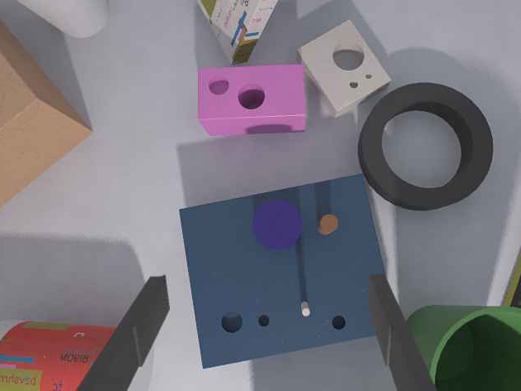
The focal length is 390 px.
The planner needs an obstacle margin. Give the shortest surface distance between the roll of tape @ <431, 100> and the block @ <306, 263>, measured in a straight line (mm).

10 mm

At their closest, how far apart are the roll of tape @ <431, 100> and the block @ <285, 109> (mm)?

50 mm

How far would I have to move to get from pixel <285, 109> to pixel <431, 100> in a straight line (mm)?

127 mm

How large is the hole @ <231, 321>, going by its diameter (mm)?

16 mm

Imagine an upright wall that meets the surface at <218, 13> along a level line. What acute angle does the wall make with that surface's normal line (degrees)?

61 deg

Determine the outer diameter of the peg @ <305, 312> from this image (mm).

5 mm

